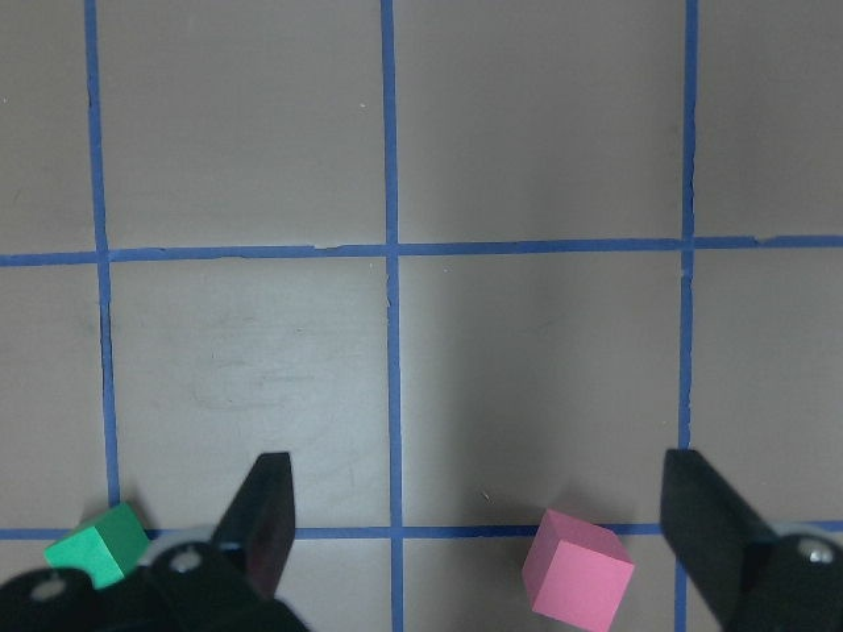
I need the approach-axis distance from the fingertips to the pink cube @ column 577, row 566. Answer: Around 265 mm.
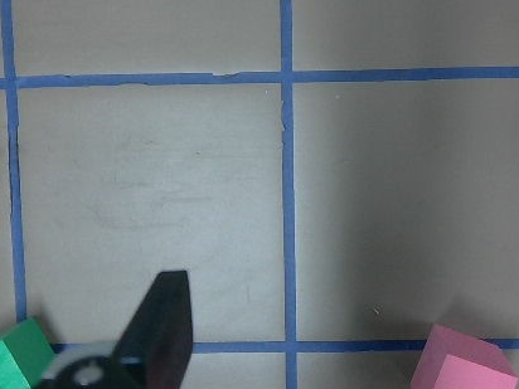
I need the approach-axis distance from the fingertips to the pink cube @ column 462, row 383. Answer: Around 265 mm.
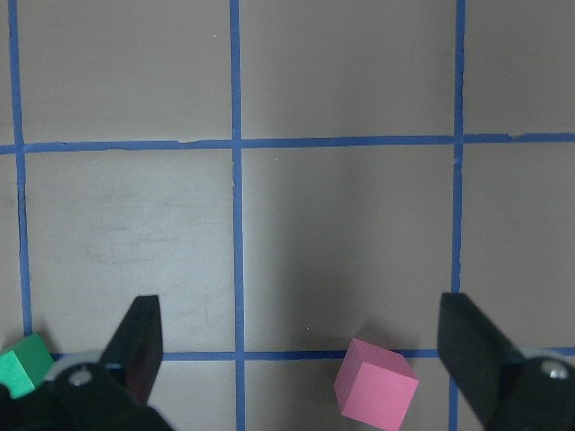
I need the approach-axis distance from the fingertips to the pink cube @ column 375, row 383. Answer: Around 265 mm.
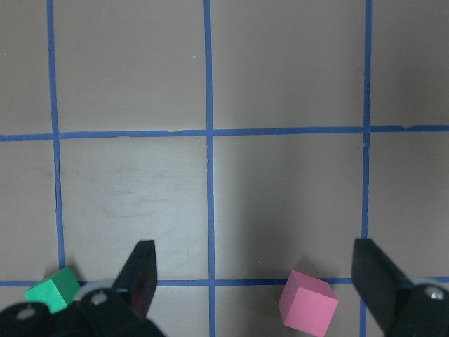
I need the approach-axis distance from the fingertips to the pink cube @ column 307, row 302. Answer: Around 266 mm.
